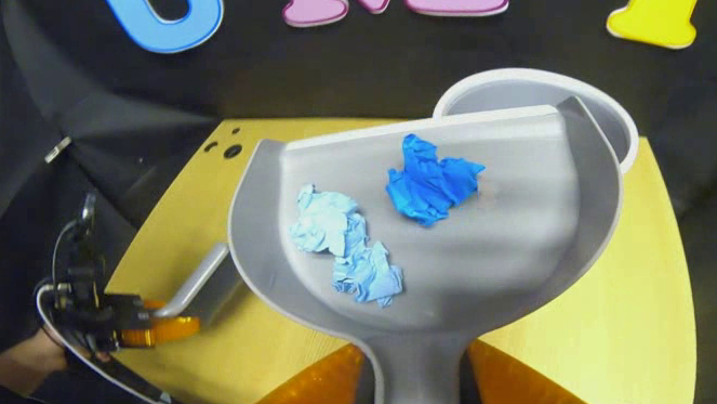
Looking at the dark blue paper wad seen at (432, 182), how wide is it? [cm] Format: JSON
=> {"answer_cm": 4.5}
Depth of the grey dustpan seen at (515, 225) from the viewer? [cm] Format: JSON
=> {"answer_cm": 17.1}
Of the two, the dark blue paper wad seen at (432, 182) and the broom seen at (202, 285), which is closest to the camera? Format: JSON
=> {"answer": "dark blue paper wad"}
